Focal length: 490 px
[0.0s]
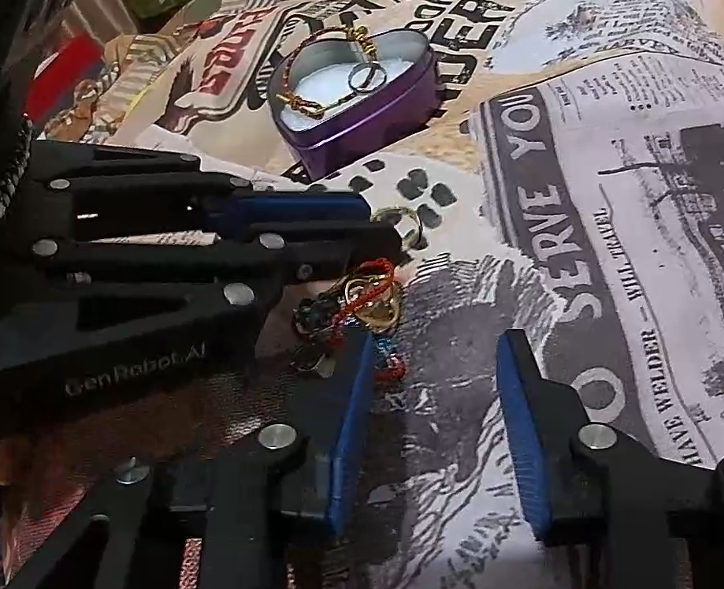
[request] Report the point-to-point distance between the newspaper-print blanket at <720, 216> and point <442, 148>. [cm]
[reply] 11.5
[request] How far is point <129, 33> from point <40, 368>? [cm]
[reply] 193.5
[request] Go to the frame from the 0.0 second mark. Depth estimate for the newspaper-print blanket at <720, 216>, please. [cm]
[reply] 14.6
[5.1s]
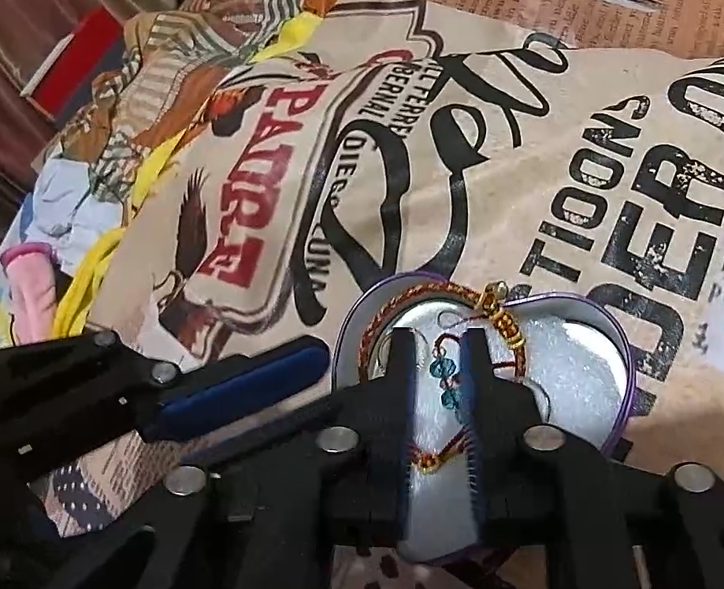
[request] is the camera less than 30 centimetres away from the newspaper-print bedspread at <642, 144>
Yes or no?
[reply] Yes
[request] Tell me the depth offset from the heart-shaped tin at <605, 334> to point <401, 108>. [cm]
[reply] 10.5
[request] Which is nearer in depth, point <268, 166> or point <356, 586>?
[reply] point <356, 586>
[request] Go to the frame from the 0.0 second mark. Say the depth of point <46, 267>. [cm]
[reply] 9.8
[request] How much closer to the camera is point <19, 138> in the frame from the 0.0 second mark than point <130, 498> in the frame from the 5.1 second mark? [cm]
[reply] 10.9
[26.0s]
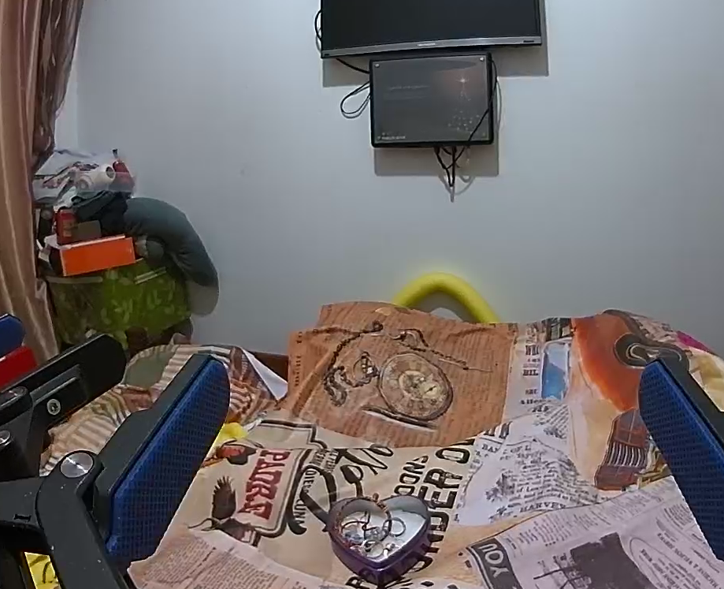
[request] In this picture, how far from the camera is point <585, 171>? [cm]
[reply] 140.1
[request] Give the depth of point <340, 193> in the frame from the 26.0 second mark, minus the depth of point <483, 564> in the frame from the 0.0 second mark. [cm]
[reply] 158.7
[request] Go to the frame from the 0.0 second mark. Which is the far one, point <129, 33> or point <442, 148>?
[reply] point <129, 33>
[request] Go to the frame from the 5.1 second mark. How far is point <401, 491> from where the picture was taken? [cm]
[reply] 7.5
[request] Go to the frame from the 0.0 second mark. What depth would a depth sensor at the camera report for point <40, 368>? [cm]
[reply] 7.4
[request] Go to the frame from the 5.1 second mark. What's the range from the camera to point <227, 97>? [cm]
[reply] 28.5
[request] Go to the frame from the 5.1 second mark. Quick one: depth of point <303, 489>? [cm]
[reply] 7.2
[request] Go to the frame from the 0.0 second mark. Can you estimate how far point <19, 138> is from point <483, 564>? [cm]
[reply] 15.1
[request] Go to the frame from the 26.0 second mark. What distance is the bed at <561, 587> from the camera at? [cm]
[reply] 33.5
